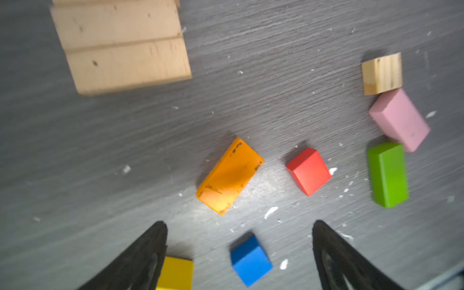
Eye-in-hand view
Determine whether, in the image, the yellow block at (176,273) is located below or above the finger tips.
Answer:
Below.
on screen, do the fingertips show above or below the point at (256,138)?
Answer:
Below.
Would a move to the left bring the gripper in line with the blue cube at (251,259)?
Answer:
No.
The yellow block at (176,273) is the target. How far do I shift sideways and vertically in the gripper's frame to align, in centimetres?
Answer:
4.8 to the left; 6.2 down
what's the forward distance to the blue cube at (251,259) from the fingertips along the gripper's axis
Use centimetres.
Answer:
2.3
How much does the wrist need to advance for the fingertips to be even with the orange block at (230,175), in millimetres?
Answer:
47
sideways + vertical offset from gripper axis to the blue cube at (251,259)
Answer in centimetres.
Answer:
1.4 to the right; 6.7 down
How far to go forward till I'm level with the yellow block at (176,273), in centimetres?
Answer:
1.1
